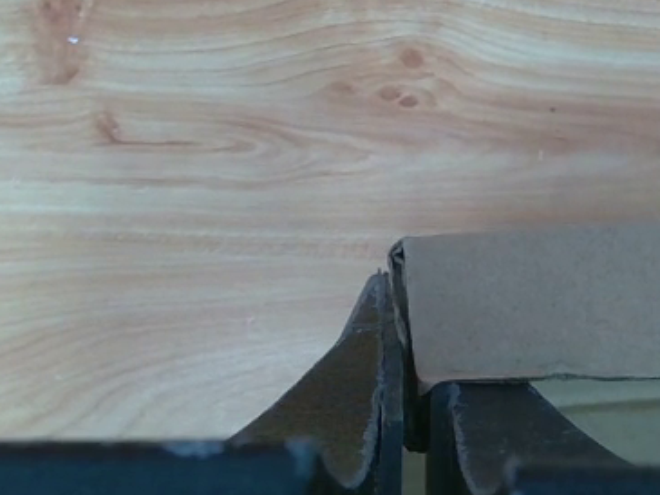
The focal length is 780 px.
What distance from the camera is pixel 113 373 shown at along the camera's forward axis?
19.4cm

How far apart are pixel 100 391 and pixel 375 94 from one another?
97mm

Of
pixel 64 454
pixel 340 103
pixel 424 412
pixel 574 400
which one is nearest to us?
pixel 64 454

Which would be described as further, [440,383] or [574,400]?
[574,400]

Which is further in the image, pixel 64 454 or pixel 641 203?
pixel 641 203

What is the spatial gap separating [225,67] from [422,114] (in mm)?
52

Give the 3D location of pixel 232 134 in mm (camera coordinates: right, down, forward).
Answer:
(-24, -28, 198)

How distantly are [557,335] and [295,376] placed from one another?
0.102m

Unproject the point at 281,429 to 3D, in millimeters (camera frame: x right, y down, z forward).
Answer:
(-5, 18, 81)

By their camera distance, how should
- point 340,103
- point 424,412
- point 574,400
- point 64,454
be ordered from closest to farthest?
point 64,454 → point 424,412 → point 574,400 → point 340,103

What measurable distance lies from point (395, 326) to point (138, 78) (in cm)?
11.9

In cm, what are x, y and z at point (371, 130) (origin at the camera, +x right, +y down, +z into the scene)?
(1.1, -2.9, 19.3)

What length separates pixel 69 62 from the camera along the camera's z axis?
0.207 m

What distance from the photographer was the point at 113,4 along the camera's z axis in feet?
0.682

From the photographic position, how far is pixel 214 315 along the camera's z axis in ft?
0.632

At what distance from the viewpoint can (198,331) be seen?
0.193 m

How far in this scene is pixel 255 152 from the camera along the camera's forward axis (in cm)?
19.7

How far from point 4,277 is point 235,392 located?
0.211ft

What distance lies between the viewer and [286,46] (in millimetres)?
199

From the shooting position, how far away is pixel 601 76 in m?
0.187

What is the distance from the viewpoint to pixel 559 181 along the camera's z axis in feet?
0.606

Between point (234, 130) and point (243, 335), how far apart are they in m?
0.051

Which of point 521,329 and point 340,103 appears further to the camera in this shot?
point 340,103
